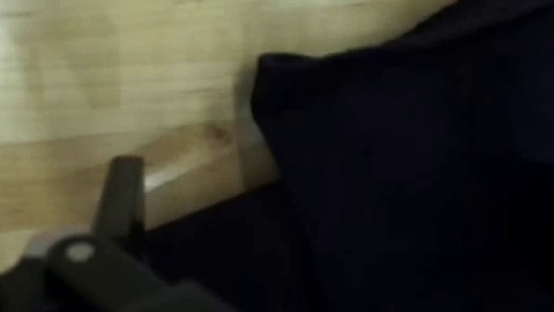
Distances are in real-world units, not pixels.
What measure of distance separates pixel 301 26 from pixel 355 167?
41 millimetres

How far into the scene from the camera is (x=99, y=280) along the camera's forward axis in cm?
10.6

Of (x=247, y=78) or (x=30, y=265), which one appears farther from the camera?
(x=247, y=78)

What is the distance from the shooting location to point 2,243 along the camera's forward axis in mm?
183

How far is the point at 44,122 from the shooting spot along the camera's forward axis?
17.3cm

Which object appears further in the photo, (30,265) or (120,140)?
(120,140)

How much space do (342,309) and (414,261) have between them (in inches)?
0.85

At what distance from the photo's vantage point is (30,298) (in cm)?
10.9

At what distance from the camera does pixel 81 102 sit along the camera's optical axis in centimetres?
17.4

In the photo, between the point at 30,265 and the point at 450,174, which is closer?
the point at 30,265

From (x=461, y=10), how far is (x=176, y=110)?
0.078 metres

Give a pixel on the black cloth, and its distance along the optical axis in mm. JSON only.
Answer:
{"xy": [404, 131], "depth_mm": 171}

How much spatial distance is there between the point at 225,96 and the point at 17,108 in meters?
0.055

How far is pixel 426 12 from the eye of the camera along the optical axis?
191 millimetres

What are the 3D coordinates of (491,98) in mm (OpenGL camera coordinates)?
(52, 14, -171)

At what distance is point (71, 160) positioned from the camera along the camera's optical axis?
18.0cm

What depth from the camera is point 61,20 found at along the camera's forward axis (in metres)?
0.165

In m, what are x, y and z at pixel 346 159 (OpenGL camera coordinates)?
(0.017, -0.001, -0.172)
